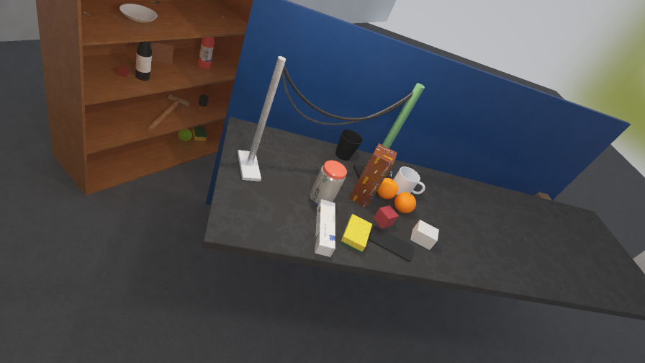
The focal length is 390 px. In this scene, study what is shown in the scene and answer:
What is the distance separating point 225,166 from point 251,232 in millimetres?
267

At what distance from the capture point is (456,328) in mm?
1999

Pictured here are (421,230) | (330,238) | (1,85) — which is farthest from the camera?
(1,85)

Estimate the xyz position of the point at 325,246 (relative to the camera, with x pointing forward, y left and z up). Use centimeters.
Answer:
(106.6, -0.9, -17.9)

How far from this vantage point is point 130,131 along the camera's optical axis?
1831mm

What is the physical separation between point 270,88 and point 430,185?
31.54 inches

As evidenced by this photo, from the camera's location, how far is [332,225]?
1.135 m

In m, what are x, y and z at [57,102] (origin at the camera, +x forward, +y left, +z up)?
(1.635, 1.113, 0.332)

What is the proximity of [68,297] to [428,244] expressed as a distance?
132.7 centimetres

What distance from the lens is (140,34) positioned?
4.984ft

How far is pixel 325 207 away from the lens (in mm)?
1181

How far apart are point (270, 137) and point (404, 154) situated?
75.2 centimetres

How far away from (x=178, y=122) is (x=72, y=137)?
0.487 metres

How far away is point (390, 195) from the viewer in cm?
134.4

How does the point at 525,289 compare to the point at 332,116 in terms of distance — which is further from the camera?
the point at 525,289

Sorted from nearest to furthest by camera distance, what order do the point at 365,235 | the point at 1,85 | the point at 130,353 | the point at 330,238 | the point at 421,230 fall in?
1. the point at 330,238
2. the point at 365,235
3. the point at 421,230
4. the point at 130,353
5. the point at 1,85

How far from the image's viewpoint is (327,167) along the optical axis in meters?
1.165

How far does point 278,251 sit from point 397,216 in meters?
0.424

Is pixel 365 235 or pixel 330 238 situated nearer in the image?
pixel 330 238

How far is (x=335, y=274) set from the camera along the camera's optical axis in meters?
1.974

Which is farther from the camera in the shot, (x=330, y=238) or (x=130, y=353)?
(x=130, y=353)

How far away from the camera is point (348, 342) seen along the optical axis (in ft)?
5.655

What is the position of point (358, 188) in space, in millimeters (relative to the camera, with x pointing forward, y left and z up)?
(1279, -117, -23)
